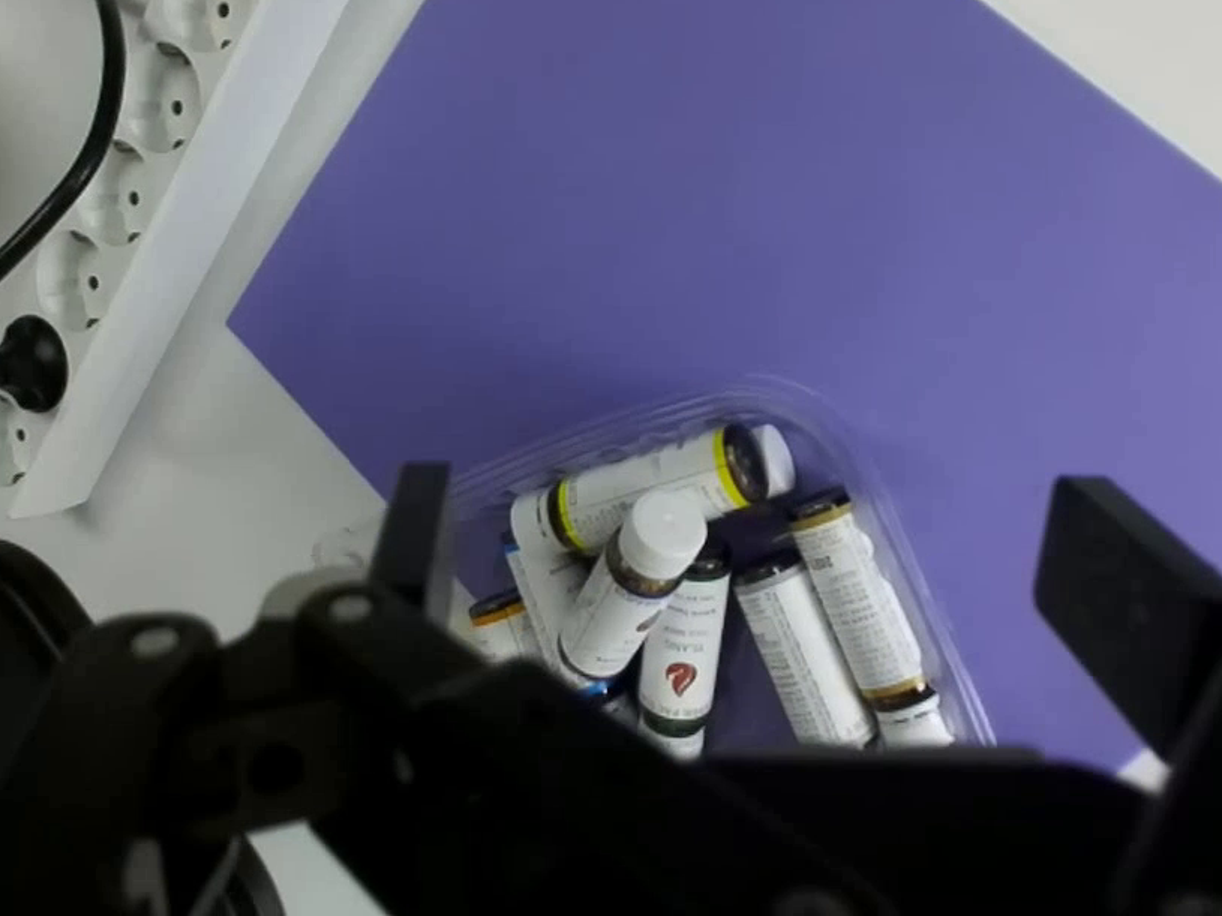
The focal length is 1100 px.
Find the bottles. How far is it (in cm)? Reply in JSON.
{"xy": [684, 654], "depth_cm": 33.8}
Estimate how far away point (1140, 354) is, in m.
0.303
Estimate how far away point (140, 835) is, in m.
0.085
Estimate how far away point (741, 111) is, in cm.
34.3
